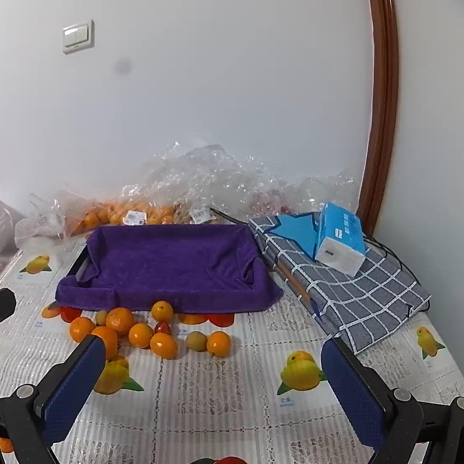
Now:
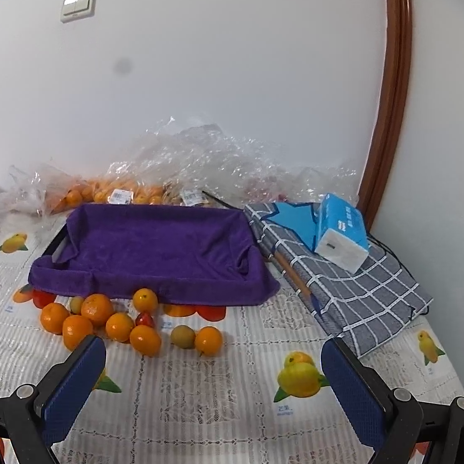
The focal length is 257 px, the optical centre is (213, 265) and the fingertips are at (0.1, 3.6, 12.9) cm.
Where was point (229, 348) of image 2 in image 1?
[238, 349]
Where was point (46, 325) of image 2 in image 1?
[75, 336]
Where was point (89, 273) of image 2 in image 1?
[111, 290]
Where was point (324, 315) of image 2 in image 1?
[323, 317]
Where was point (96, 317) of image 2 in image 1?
[120, 327]
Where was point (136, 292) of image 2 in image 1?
[154, 304]
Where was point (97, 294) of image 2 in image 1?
[119, 308]
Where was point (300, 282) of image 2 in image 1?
[300, 288]
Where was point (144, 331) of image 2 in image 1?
[162, 338]
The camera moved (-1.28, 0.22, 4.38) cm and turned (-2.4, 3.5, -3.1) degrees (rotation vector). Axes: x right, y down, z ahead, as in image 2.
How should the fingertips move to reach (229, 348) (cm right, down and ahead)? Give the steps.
Match in image 1: (238, 349)
Lens distortion: too large to triangulate
Depth by eye ≈ 29.4 cm
Right of the camera ≈ 1.9 cm
Down from the camera ≈ 9.8 cm
From the fingertips = (right, down, depth) - fingertips = (1.9, 9.8, 29.4) - (0.1, 3.6, 12.9) = (1.8, 6.2, 16.5) cm
Would the fingertips close on that exact spot? no
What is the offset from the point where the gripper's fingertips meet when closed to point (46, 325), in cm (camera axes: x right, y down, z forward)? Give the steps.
Match in image 1: (75, 336)
Lens distortion: too large to triangulate
Depth by eye ≈ 26.4 cm
Right of the camera ≈ -20.9 cm
Down from the camera ≈ 7.5 cm
From the fingertips = (right, down, depth) - fingertips = (-20.9, 7.5, 26.4) - (0.1, 3.6, 12.9) = (-21.0, 3.9, 13.5) cm
Would the fingertips close on that exact spot? no
